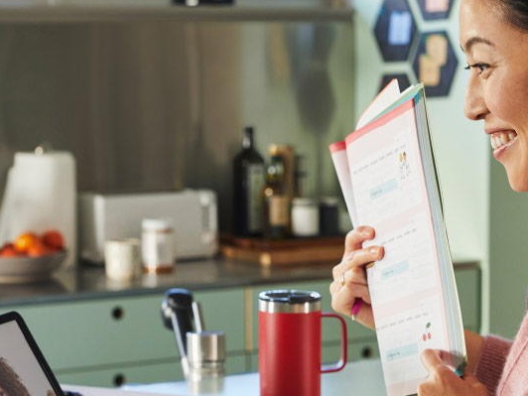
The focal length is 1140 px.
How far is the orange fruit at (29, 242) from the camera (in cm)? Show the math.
Endpoints: (14, 243), (41, 243)
True size: about 7.9 cm
Apparent size = 41 - 14 = 27 px
Depth = focal length * true size / apparent size = 1140 * 7.9 / 27 = 333.6 cm
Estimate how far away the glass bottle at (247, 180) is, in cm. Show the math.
Endpoints: (249, 126), (249, 236)
True size: about 37.5 cm
Apparent size = 236 - 126 = 110 px
Depth = focal length * true size / apparent size = 1140 * 37.5 / 110 = 388.6 cm
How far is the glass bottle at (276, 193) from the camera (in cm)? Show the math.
Endpoints: (276, 151), (280, 237)
True size: about 29.0 cm
Apparent size = sqrt((280 - 276)^2 + (237 - 151)^2) = 86 px
Depth = focal length * true size / apparent size = 1140 * 29.0 / 86 = 384.4 cm
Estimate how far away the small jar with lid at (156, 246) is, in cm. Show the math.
Endpoints: (156, 219), (158, 274)
True size: about 16.9 cm
Apparent size = sqrt((158 - 156)^2 + (274 - 219)^2) = 55 px
Depth = focal length * true size / apparent size = 1140 * 16.9 / 55 = 350.3 cm
